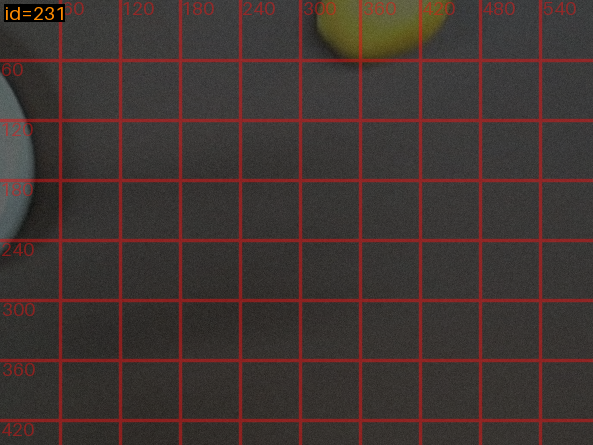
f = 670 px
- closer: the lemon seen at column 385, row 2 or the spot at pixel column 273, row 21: lemon seen at column 385, row 2
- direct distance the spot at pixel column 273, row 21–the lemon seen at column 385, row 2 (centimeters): 9.1
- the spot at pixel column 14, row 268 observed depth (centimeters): 51.3
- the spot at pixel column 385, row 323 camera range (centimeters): 50.9
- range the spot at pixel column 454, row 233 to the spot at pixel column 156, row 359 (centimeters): 25.1
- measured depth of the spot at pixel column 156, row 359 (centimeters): 52.7
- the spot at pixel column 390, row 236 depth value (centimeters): 49.1
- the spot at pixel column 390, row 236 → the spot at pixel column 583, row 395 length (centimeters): 20.9
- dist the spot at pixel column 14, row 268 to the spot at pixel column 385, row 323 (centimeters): 28.3
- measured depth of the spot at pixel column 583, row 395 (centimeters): 51.6
